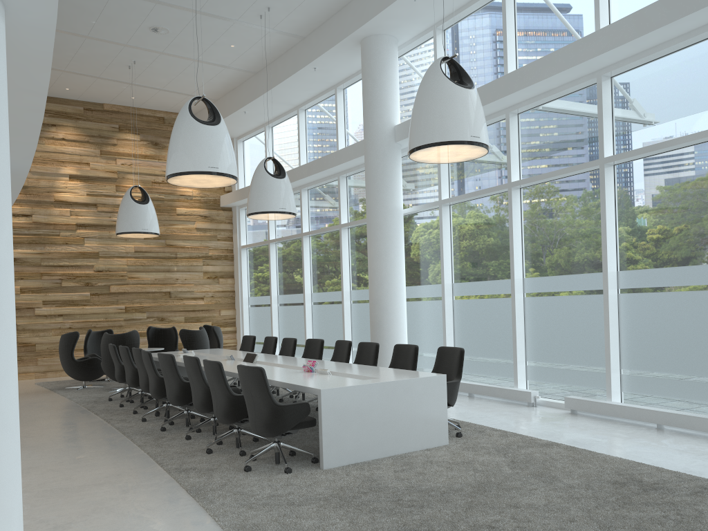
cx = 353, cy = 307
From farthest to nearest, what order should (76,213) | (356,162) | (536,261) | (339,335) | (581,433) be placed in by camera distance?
(76,213) > (339,335) > (356,162) > (536,261) > (581,433)

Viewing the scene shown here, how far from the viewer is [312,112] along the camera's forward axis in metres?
14.1

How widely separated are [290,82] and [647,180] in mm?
7963

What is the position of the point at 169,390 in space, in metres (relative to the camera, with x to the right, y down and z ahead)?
(-2.29, 1.03, 7.61)

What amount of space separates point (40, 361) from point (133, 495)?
35.9 ft

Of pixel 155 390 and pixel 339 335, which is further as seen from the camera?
pixel 339 335

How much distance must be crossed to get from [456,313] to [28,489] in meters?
6.92

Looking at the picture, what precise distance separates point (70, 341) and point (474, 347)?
303 inches

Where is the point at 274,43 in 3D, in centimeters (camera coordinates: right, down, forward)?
(-156, -522, 1212)

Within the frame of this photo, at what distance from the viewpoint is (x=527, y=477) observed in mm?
5085

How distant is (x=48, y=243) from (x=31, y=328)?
2039 millimetres

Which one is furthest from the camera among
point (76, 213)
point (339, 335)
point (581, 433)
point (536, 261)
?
point (76, 213)

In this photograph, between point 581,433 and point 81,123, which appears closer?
point 581,433

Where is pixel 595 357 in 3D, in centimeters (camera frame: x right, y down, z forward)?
(313, 65, 795)

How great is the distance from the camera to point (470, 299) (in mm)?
9992

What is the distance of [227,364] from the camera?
839cm

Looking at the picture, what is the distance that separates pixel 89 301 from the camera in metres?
15.0

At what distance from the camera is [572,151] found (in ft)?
26.8

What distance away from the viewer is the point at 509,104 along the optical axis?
28.8 feet

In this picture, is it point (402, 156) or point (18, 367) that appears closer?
point (402, 156)

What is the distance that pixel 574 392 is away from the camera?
8.27m

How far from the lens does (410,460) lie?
5.77 m

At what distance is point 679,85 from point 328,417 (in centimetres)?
536
